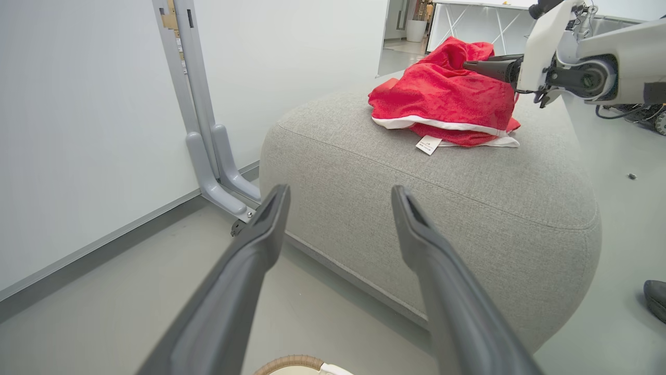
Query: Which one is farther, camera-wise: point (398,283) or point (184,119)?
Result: point (184,119)
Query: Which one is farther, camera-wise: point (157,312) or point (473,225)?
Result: point (157,312)
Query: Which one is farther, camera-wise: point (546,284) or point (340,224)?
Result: point (340,224)
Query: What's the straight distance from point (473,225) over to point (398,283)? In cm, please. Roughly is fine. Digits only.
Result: 16
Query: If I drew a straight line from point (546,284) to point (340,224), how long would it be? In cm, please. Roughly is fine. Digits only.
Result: 28
